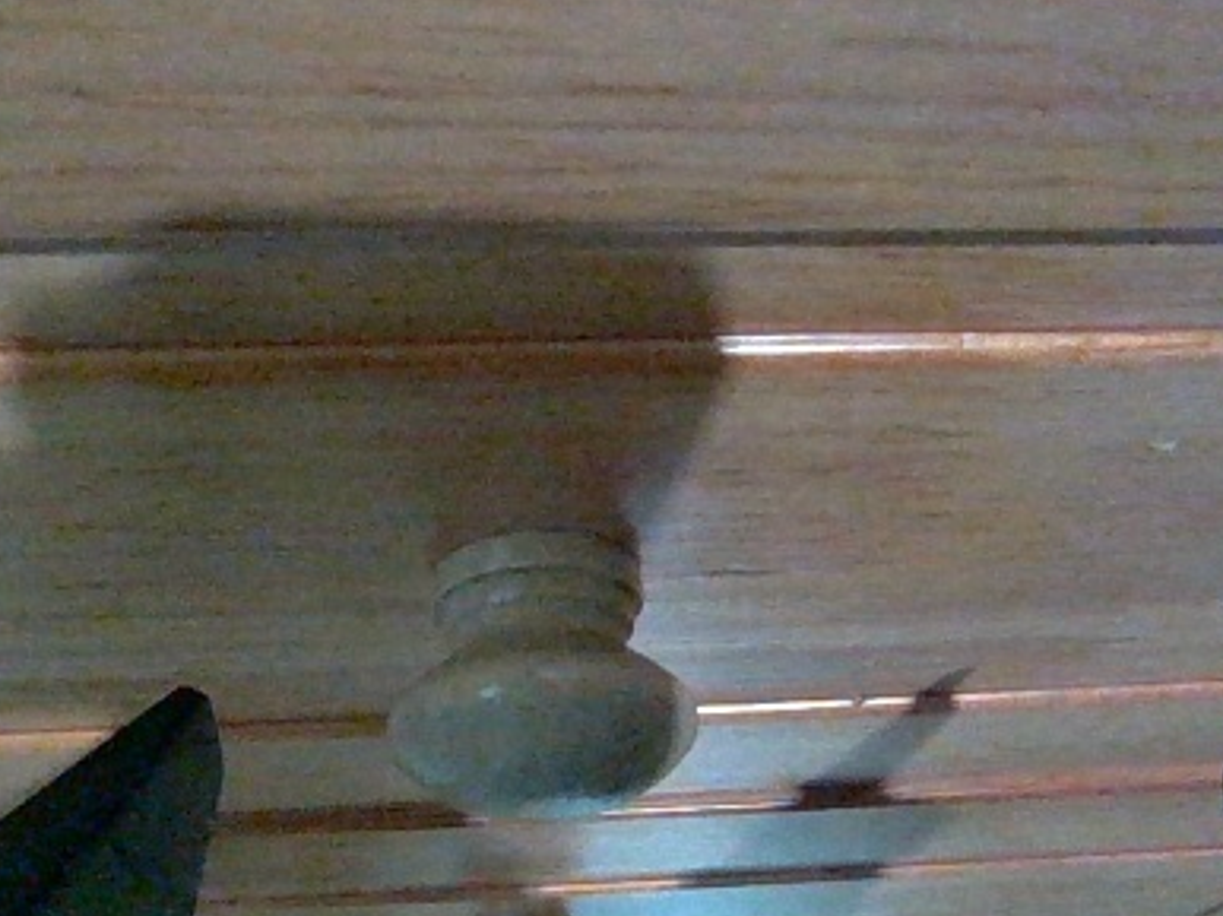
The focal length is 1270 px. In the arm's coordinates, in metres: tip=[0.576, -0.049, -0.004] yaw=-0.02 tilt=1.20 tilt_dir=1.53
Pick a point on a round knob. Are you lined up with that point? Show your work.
Round knob: pixel (540, 711)
Going straight down, the gripper lands at: (718, 747)
Error right in the picture ≈ -0.015 m
Error up in the picture ≈ -0.004 m
Picture right, in the arm's axes = (cos(yaw), sin(yaw)) = (cos(-0.02), sin(-0.02)) = (1.000, -0.020)
Picture up, in the arm's axes = (-sin(yaw), cos(yaw)) = (0.020, 1.000)
Move = error right × picture right + error up × picture up = -0.015 × (1.000, -0.020) + (-0.004) × (0.020, 1.000) = (-0.015, -0.004) m
Goal = tip + move = (0.576, -0.049) + (-0.015, -0.004) = (0.561, -0.053) m
Distance to move = √((-0.015)² + (-0.004)²) = 0.016 m
Lined up (within 0.02 m)? 0.016 < 0.02, so yes
